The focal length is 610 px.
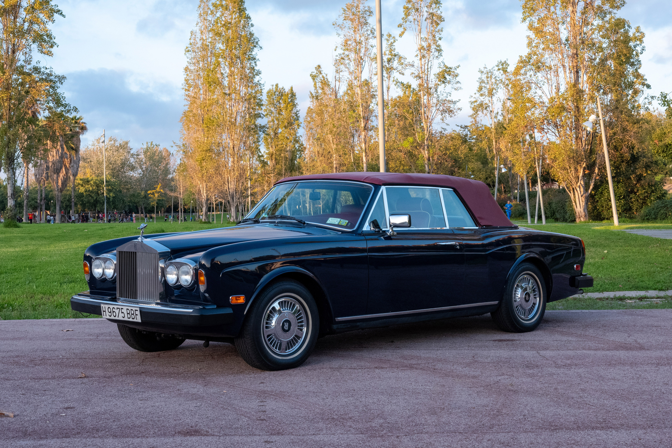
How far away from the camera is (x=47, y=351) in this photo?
5961mm

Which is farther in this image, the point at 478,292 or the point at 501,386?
the point at 478,292

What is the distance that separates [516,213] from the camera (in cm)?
6216

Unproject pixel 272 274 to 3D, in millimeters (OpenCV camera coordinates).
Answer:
(-520, 410, 4969)

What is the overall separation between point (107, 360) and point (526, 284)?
15.3ft

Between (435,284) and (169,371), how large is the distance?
106 inches

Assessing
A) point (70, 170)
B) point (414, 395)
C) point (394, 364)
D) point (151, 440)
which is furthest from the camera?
point (70, 170)

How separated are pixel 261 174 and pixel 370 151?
1255 cm

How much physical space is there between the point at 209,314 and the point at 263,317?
19.1 inches

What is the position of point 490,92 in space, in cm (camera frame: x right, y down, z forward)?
(1601, -1360, 6297)

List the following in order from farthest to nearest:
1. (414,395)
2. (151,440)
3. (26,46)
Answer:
(26,46), (414,395), (151,440)

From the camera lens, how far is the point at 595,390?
4.54 metres

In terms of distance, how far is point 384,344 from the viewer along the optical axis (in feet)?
20.8

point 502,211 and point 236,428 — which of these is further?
point 502,211

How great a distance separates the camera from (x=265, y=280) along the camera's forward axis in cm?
493

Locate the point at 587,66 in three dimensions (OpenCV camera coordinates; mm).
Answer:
(16326, -10194, 39375)

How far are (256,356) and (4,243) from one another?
69.1 feet

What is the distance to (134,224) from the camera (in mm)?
45031

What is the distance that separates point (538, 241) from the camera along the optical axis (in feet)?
23.7

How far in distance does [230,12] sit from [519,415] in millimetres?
40918

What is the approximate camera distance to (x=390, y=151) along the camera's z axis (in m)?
46.3

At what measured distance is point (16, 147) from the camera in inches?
1415

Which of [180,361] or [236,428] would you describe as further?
[180,361]
